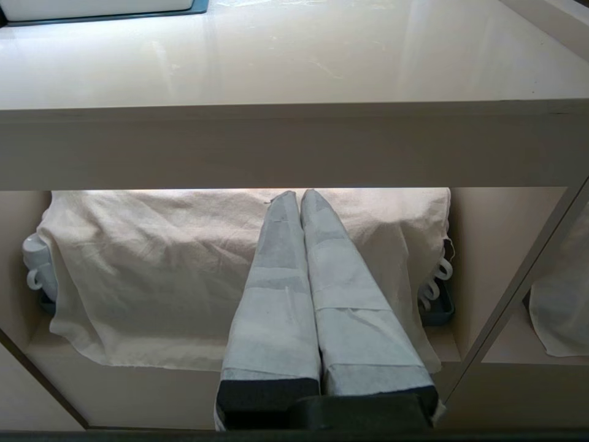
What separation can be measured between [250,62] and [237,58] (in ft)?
0.068

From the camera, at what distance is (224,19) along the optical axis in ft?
1.837

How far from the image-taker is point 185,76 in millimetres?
415

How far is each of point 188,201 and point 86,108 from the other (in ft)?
1.164

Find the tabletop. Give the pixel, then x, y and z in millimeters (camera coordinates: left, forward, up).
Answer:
[240, 73], at (57, 418, 154)

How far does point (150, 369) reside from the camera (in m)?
0.734

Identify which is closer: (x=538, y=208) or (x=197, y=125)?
(x=197, y=125)

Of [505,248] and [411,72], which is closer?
[411,72]

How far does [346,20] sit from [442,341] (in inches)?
22.02

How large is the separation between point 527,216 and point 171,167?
44.1 cm

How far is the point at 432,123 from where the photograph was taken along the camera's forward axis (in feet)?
1.263

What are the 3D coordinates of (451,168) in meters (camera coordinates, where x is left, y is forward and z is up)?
(-0.161, 0.426, 0.054)

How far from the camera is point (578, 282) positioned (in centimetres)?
71.9

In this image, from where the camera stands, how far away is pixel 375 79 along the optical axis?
0.402 m

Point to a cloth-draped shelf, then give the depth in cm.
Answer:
(148,276), 70.2 cm

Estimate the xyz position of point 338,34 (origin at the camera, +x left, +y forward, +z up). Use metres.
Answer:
(-0.053, 0.502, 0.230)

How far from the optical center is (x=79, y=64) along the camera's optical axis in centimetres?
44.6

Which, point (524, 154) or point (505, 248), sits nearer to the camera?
point (524, 154)

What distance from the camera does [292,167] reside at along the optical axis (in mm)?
421
